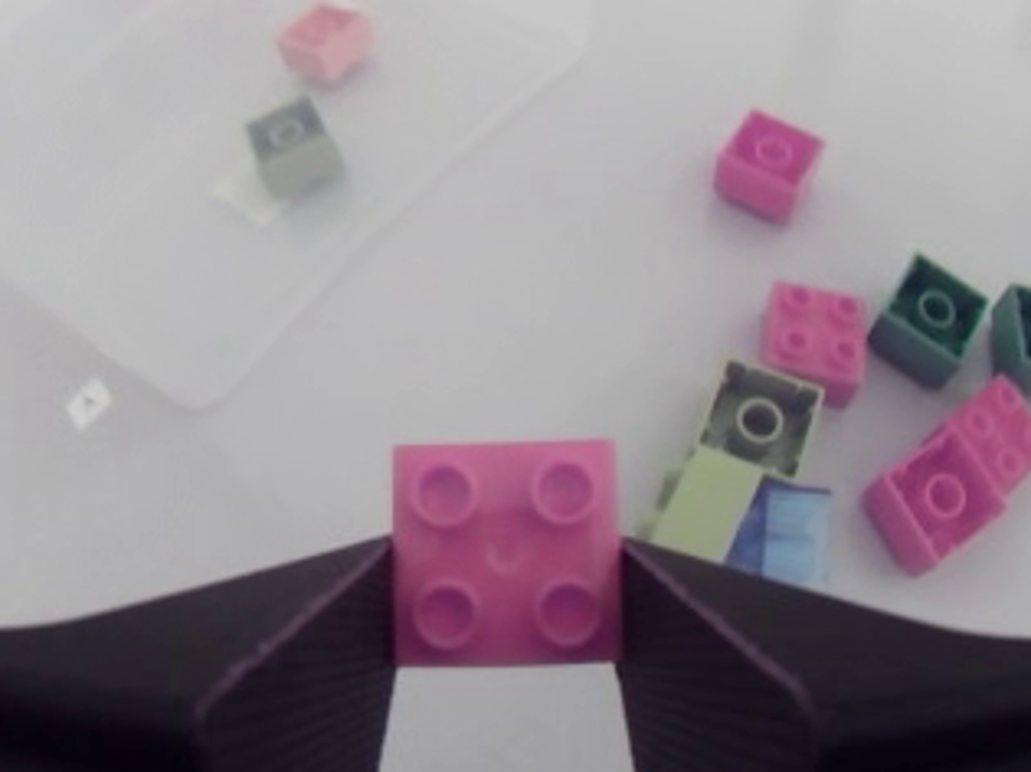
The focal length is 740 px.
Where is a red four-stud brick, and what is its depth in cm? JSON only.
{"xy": [508, 551], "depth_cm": 10.1}
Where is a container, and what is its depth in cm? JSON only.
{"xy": [112, 184], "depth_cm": 15.5}
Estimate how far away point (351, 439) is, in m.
0.233
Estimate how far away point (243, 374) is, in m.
0.249
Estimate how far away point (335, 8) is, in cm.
17.7
